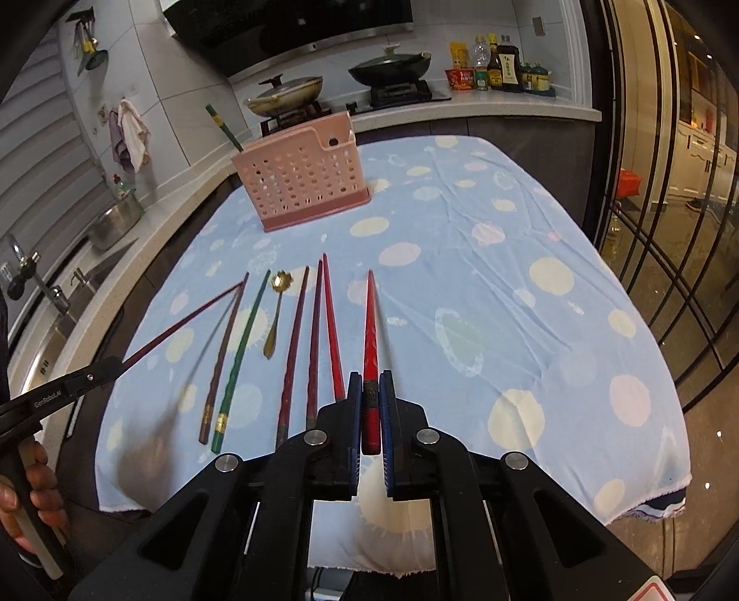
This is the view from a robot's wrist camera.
Which object, the point at (546, 234) or the point at (579, 269), has more distance to the camera?

the point at (546, 234)

I'm wondering how far the point at (357, 518) is from the point at (534, 313). I need it in cm.

It comes to 22.1 cm.

Report the depth value at the point at (579, 383). I need it in cm.

The depth is 17.6 cm.

